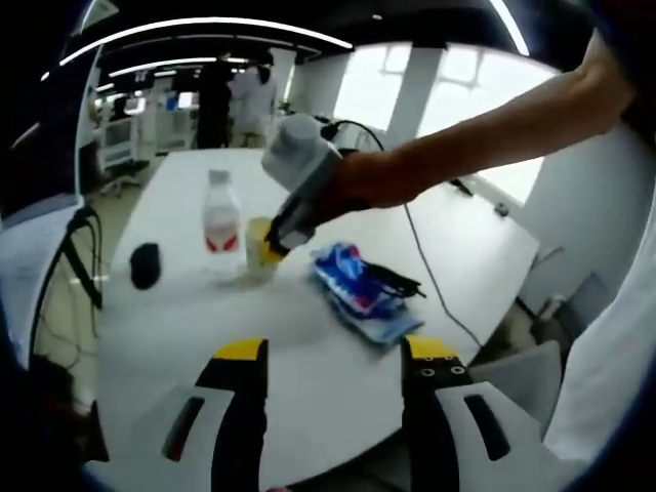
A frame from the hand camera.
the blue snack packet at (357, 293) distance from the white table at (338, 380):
0.5ft.
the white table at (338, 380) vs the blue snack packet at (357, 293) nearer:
The white table.
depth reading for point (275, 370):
0.7ft.
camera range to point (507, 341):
4.4ft.
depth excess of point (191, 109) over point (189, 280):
6.3ft.
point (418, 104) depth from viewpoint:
8.4ft.
